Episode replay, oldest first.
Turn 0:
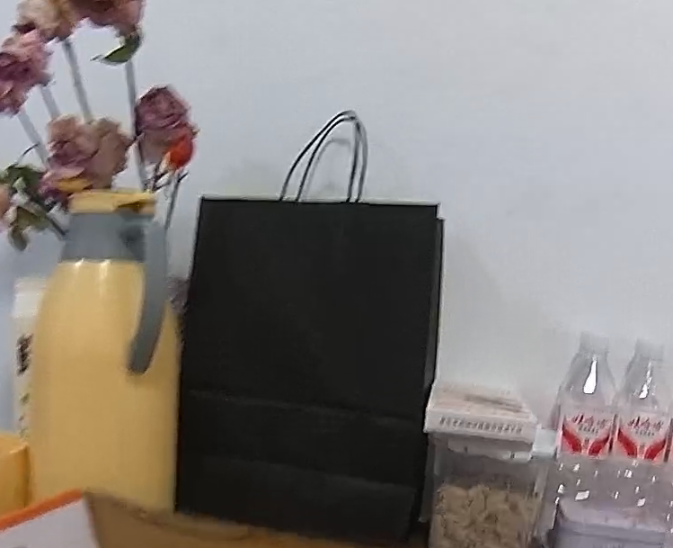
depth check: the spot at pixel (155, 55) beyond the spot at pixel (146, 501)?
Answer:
yes
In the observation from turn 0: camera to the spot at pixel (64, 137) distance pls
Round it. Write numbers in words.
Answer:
sixty centimetres
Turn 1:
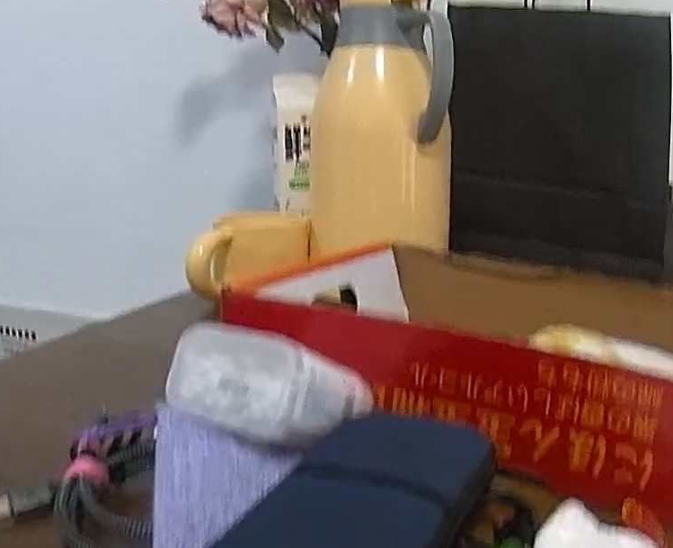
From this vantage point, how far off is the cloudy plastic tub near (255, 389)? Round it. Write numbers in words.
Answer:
twenty-seven centimetres
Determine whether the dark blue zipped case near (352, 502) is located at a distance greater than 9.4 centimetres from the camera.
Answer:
yes
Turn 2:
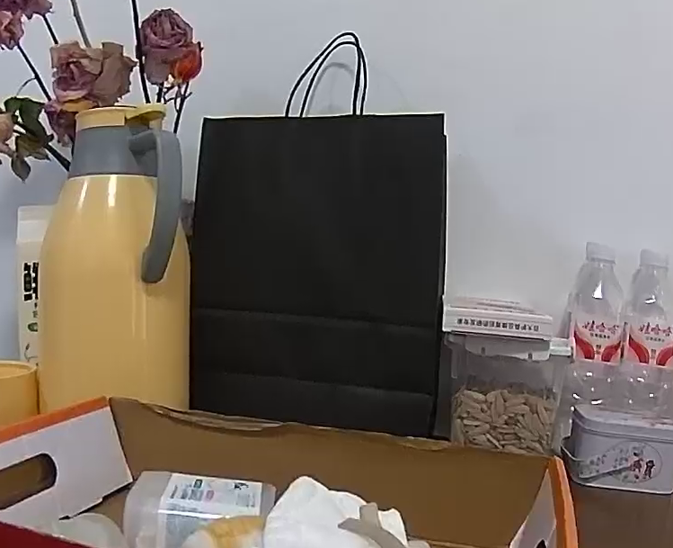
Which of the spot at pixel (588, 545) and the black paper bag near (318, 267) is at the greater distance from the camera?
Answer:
the black paper bag near (318, 267)
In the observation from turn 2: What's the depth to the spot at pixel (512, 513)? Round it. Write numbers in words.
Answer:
forty centimetres
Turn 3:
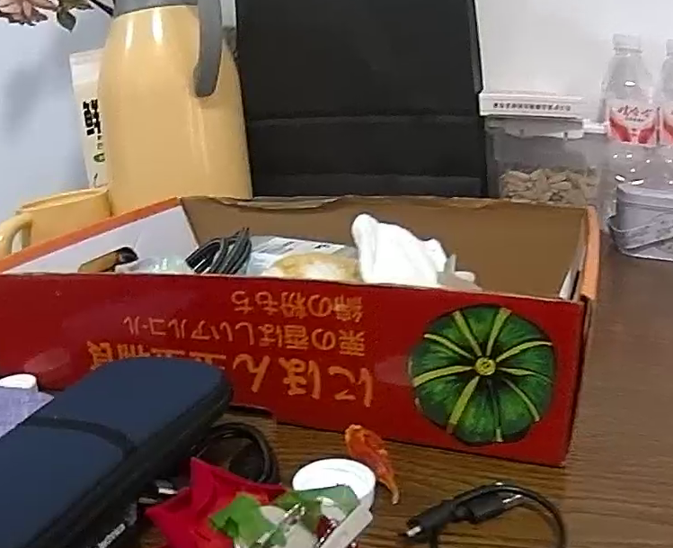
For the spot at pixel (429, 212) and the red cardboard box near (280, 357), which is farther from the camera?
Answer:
the spot at pixel (429, 212)
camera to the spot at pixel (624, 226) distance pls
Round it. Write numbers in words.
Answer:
sixty-two centimetres
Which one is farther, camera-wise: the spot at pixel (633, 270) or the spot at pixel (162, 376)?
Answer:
the spot at pixel (633, 270)
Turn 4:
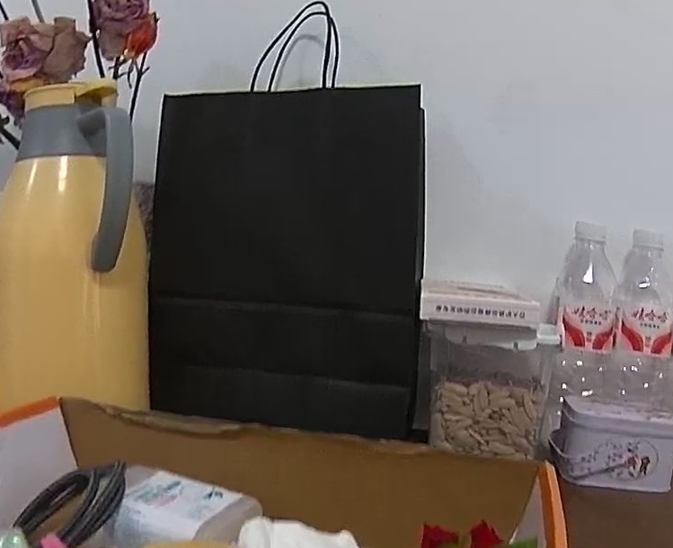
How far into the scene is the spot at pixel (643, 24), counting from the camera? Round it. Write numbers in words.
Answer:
sixty-four centimetres
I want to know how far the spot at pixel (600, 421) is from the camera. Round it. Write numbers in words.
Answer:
fifty-three centimetres
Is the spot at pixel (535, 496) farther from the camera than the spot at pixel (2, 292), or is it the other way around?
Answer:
the spot at pixel (2, 292)
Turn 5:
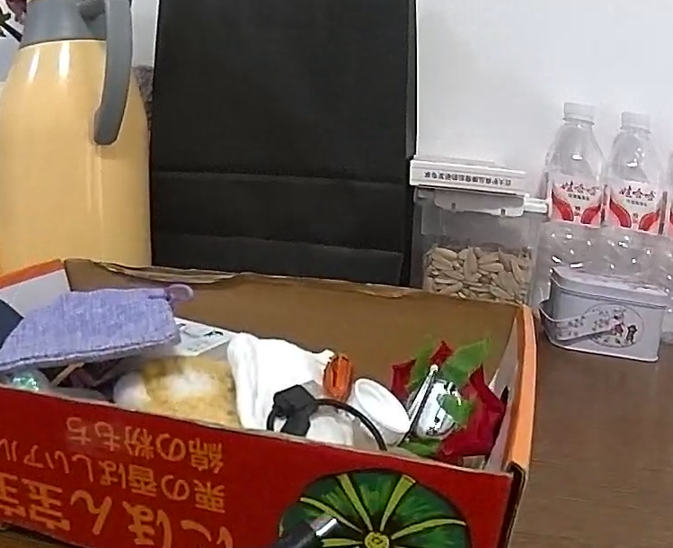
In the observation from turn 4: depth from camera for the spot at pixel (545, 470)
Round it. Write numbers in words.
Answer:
thirty-three centimetres
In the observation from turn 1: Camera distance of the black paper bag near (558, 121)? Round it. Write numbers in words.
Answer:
sixty-eight centimetres
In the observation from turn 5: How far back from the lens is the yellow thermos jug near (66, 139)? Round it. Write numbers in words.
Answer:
fifty-one centimetres
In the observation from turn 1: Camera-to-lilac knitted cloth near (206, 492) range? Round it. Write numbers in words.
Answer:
twenty-four centimetres
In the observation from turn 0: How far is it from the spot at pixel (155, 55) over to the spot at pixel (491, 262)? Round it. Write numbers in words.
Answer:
forty-nine centimetres
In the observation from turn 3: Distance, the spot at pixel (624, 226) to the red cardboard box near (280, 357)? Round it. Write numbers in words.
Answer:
forty-six centimetres
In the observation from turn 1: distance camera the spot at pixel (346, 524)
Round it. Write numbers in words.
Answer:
twenty-one centimetres
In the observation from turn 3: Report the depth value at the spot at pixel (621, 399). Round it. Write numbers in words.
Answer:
thirty-two centimetres
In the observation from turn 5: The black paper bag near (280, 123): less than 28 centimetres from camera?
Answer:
no
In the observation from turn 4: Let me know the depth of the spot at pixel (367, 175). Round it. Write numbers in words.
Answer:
fifty-eight centimetres
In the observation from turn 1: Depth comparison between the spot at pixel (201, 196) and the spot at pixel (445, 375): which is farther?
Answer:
the spot at pixel (201, 196)
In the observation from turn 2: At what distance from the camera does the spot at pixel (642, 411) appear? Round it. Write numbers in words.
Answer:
sixty-two centimetres
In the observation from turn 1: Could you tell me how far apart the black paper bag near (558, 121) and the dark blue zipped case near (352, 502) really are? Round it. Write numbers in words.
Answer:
fifty-seven centimetres
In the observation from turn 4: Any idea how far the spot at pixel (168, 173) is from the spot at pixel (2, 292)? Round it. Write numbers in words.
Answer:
twenty centimetres
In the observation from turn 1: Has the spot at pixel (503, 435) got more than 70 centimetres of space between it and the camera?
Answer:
no
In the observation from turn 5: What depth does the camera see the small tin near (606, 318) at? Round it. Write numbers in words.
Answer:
fifty-six centimetres
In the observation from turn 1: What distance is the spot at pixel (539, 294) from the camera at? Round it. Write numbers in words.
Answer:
fifty-two centimetres
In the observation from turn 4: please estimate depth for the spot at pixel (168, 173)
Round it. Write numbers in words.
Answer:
sixty-three centimetres
